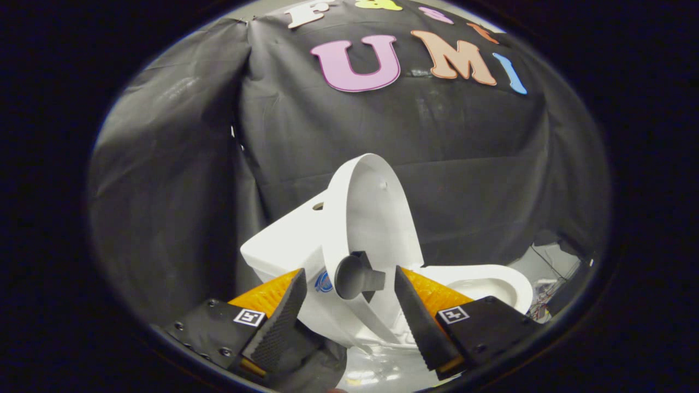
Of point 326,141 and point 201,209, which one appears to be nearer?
point 201,209

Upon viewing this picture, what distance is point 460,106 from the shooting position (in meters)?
0.479

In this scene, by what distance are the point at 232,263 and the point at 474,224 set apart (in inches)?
36.77

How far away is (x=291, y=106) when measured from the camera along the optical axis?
1.706 ft

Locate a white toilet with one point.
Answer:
(289, 245)

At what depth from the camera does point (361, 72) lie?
451mm

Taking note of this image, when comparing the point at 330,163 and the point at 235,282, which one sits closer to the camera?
the point at 235,282

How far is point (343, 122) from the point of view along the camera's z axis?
21.37 inches

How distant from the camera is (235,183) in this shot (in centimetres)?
49.9

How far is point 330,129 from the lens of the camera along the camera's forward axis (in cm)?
55.2

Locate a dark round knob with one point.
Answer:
(353,276)

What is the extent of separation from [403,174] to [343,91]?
39.9 centimetres

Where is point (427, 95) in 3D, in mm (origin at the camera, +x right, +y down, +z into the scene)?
(260, -434, 477)

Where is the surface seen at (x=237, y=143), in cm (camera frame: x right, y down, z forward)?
(-43.0, -25.4, 52.4)

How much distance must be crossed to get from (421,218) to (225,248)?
2.253ft

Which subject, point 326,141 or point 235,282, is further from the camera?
point 326,141

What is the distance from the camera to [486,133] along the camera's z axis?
20.35 inches

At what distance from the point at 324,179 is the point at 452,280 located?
21.85 inches

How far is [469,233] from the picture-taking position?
2.264 ft
